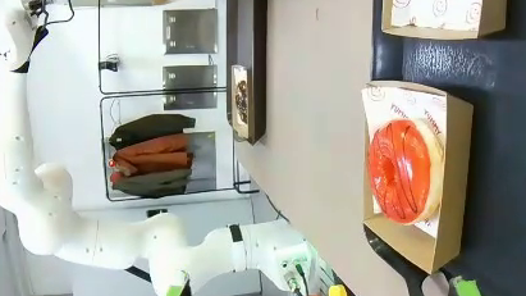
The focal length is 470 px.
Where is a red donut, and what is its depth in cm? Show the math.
Location: (405, 159)
Endpoints: (405, 119), (405, 223)
Apparent size = 223 - 119 = 104 px
Actual size ~ 8.8 cm
Depth = focal length * actual size / apparent size = 470 * 8.8 / 104 = 39.8 cm
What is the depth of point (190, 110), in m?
4.16
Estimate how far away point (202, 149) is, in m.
4.33
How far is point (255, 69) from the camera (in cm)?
88.2
